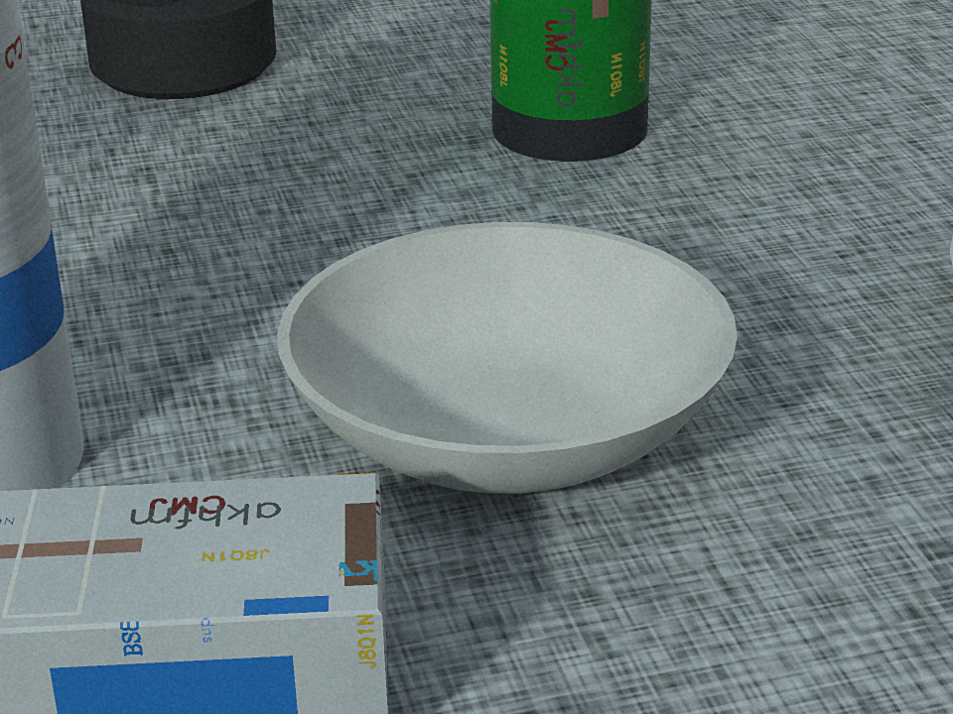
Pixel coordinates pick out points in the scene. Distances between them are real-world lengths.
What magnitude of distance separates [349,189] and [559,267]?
11.8cm

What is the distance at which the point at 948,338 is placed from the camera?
0.54m

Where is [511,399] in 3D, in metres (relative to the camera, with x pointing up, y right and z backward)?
(-0.011, 0.009, -0.505)

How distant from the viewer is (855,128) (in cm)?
65.7

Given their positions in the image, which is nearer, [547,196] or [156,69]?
[547,196]

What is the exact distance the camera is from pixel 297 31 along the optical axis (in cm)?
74.6

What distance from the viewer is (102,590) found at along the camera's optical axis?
38.3 centimetres

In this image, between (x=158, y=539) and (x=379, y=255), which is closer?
(x=158, y=539)

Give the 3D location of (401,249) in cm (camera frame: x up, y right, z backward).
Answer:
(2.9, -2.1, -52.4)

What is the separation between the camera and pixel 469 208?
610 mm

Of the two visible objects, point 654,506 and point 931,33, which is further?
point 931,33

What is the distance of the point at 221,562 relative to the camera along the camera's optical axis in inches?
15.38

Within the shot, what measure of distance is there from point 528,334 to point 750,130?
0.556 ft

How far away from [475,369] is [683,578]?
0.330 feet

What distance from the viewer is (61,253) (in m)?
0.59

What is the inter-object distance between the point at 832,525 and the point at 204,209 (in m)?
0.25

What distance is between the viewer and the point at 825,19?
74.5 centimetres

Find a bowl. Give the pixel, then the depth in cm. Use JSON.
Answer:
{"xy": [506, 352], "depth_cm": 52.4}
